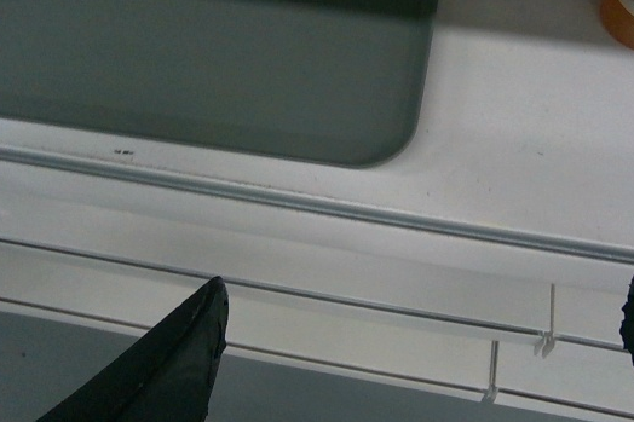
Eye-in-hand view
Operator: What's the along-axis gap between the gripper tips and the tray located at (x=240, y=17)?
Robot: About 24.3 centimeters along the axis.
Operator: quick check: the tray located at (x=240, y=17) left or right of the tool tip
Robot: Left, no doubt.
